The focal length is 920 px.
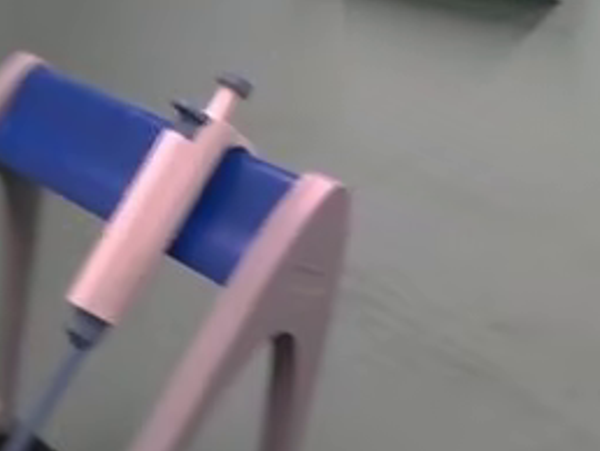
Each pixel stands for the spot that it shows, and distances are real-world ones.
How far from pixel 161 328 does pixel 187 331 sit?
0.041 metres

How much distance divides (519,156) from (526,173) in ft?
0.055

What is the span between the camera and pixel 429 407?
2.641ft

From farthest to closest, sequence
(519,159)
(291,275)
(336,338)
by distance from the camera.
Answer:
(336,338) → (519,159) → (291,275)

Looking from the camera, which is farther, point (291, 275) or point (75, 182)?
point (75, 182)

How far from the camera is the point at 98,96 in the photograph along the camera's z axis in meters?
0.583

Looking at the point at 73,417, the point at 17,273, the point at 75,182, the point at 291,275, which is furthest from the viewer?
the point at 73,417

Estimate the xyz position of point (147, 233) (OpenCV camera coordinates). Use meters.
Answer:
(-0.076, 0.005, 0.473)

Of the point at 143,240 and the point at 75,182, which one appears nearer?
the point at 143,240

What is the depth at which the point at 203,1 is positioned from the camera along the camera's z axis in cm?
108.1

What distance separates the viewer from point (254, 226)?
0.470 metres

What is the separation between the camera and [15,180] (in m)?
0.651

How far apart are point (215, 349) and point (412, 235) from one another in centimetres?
44.2

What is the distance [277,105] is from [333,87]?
0.072 meters

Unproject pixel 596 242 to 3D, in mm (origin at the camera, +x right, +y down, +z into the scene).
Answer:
(243, 15, 742)

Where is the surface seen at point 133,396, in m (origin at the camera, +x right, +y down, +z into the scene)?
(-0.189, 0.196, 1.040)

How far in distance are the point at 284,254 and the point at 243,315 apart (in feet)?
0.115

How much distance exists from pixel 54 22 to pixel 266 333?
0.905m

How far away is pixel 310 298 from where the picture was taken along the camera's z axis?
18.31 inches

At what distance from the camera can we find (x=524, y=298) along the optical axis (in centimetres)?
77.0

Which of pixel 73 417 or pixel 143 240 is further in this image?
pixel 73 417

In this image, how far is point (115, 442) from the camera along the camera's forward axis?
104.6cm

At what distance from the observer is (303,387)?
0.485m
